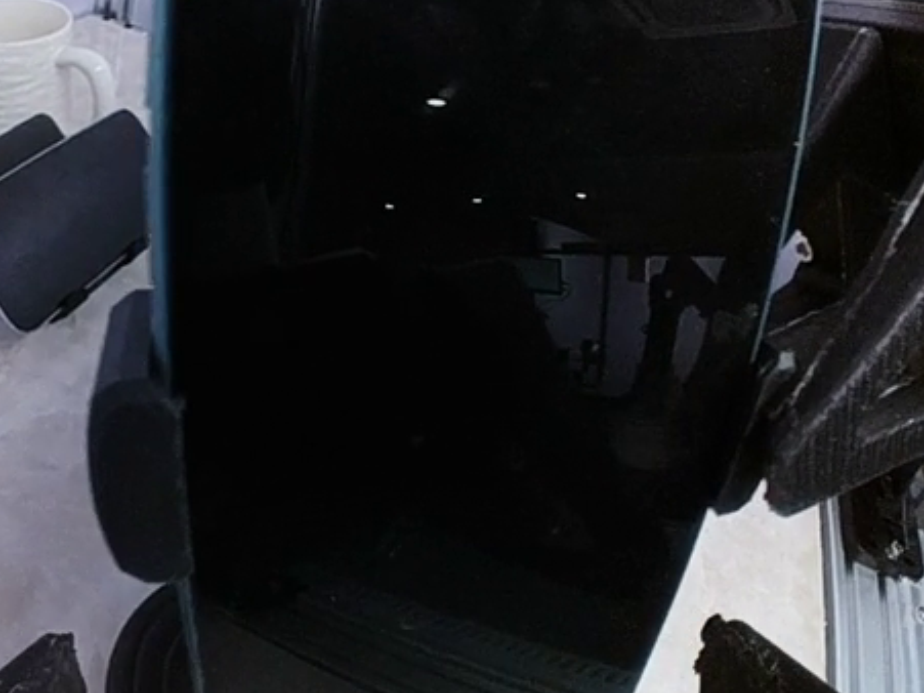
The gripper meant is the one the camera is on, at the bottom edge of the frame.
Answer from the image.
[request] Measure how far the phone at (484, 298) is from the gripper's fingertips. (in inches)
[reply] 2.3 in.
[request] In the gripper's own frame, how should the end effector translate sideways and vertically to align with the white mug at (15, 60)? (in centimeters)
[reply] Left: 21.9 cm, up: 6.0 cm.
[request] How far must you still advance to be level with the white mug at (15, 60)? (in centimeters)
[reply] 34.5 cm.
